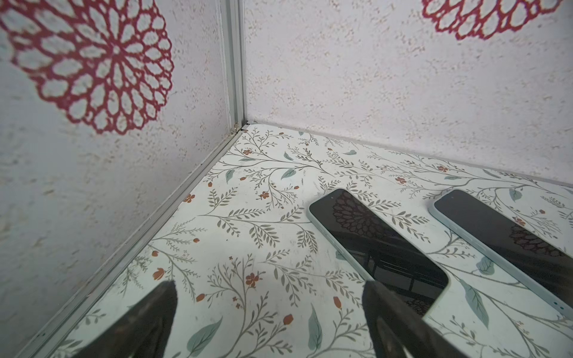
> To get my fingers lined up with the phone case near (502, 262), which way and how far do I move sideways (metres)?
right by 0.256 m
> Report the distance the phone case near (502, 262) lies ahead of the fingertips along the gripper's heading. Answer in metres.
0.092 m
